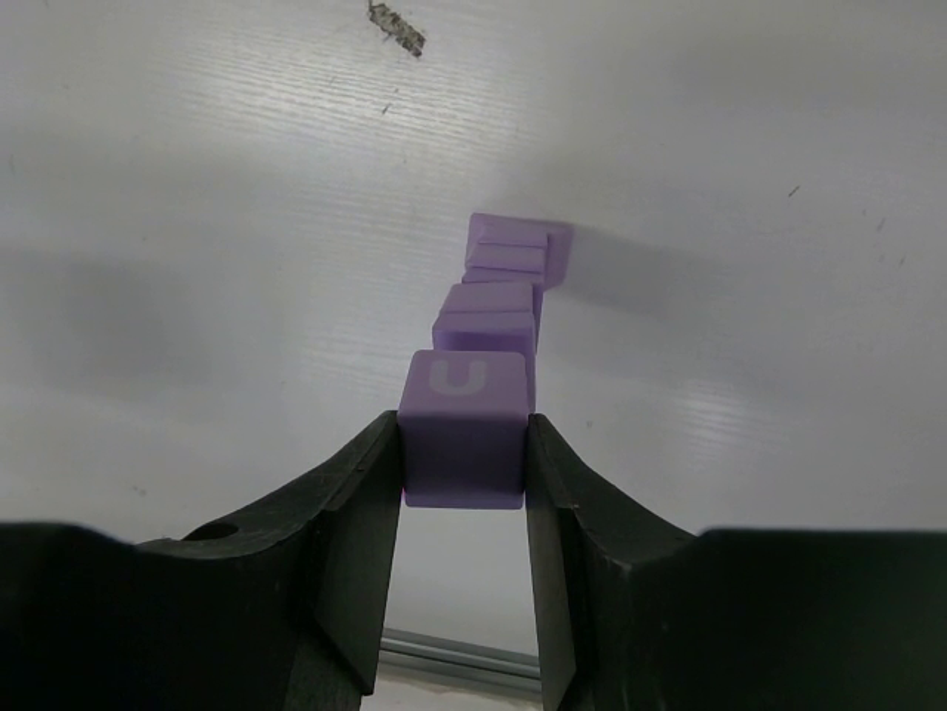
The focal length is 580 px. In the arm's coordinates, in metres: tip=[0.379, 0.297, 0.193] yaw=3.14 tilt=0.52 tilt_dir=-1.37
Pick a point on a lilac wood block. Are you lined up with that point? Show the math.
Lilac wood block: pixel (494, 296)
Going straight down, the gripper lands at: (463, 425)
Offset right in the picture ≈ 0.002 m
Offset up in the picture ≈ 0.019 m
Picture right, in the arm's axes = (cos(yaw), sin(yaw)) = (cos(3.14), sin(3.14)) = (-1.000, 0.002)
Picture up, in the arm's axes = (-sin(yaw), cos(yaw)) = (-0.002, -1.000)
Move = offset right × picture right + offset up × picture up = 0.002 × (-1.000, 0.002) + 0.019 × (-0.002, -1.000) = (-0.002, -0.019) m
Goal = tip + move = (0.379, 0.297) + (-0.002, -0.019) = (0.377, 0.278) m
Distance to move = √((-0.002)² + (-0.019)²) = 0.019 m
Lined up (within 0.02 m)? 0.019 < 0.02, so yes
